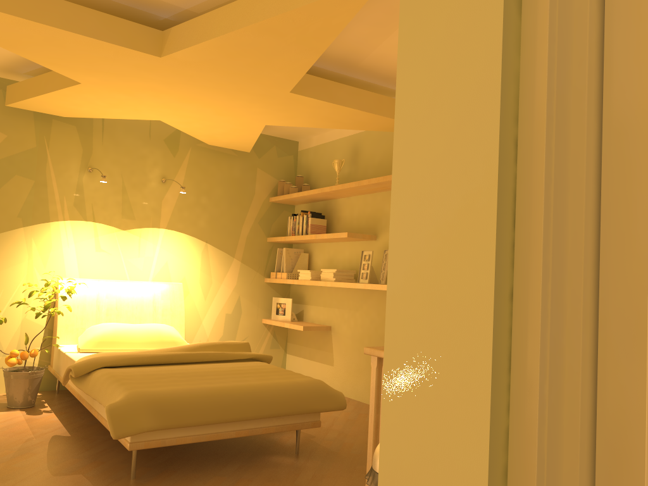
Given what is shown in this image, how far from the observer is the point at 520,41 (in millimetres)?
1244

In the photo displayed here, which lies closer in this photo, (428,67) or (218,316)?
(428,67)

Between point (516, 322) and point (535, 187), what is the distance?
0.29 m

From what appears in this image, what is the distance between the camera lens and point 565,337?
1.18m

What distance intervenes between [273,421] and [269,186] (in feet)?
10.0

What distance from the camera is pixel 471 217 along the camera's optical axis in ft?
4.07

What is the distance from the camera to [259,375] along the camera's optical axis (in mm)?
3179

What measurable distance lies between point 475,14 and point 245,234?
14.2 ft

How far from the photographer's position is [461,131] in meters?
1.29

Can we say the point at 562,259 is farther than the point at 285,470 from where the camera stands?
No

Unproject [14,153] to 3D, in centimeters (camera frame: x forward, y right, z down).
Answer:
(434, -239, -69)

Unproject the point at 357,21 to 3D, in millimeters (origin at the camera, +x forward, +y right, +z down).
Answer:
(3068, 182, -1209)

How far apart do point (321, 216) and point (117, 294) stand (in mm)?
1877

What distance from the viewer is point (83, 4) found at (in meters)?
3.04

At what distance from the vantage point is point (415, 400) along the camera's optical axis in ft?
4.38

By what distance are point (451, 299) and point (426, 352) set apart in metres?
0.15

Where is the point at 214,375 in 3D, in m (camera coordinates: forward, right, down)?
(3.11, -0.61, 0.74)

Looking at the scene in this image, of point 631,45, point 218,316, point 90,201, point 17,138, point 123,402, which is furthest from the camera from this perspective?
point 218,316

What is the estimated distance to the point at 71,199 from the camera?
15.0ft

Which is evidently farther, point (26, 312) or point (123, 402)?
point (26, 312)

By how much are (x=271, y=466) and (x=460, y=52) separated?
2365 millimetres

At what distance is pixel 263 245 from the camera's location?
554cm

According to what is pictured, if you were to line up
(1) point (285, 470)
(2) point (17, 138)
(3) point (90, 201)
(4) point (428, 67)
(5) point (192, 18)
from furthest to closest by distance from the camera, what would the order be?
(3) point (90, 201) > (2) point (17, 138) > (5) point (192, 18) > (1) point (285, 470) > (4) point (428, 67)
